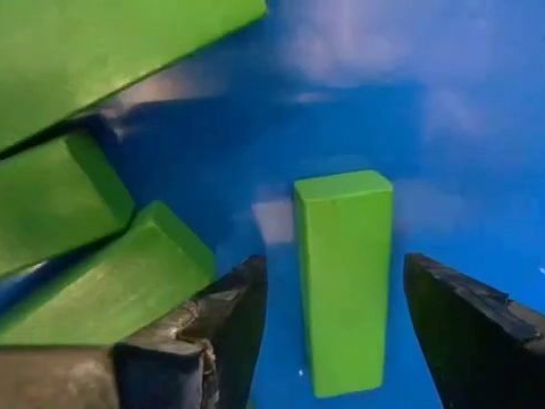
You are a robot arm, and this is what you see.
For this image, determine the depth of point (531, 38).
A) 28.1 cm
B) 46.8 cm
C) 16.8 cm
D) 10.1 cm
D
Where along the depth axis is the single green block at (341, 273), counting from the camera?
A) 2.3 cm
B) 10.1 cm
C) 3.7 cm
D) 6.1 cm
B
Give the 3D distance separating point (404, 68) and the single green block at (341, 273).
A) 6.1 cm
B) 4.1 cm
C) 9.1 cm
A
